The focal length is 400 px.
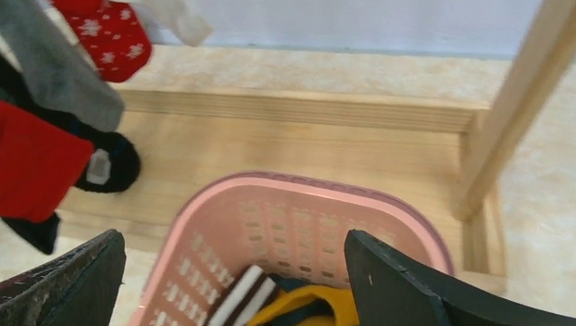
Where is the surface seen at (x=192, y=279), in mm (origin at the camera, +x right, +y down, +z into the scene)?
(-79, 95, 319)

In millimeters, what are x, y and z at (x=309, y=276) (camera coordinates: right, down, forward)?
(21, 113, 398)

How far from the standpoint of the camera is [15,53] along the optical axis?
36.3 centimetres

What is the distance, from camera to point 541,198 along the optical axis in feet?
1.56

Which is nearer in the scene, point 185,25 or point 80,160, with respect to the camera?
point 80,160

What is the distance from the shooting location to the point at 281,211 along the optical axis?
12.81 inches

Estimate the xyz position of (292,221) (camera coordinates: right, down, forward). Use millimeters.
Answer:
(3, 49, 333)

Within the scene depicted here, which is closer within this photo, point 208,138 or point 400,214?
point 400,214

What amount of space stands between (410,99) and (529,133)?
0.16 meters

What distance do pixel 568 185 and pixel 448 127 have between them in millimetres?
143

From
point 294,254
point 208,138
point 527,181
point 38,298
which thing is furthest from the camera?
point 208,138

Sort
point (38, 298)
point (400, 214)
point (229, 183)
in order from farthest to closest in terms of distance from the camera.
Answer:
point (229, 183) > point (400, 214) > point (38, 298)

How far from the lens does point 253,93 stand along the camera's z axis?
54.9 cm

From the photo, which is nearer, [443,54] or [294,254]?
[294,254]

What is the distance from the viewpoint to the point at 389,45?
66.8cm

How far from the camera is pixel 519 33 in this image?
0.61 m

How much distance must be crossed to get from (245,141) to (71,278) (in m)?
0.47

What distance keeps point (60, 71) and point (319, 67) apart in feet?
1.24

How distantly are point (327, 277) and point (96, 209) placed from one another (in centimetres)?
32.4

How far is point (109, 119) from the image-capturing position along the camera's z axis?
0.47 metres

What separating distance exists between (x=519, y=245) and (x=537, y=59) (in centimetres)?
24.1

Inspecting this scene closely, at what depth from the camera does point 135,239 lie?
0.44 metres

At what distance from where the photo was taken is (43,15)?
14.93 inches
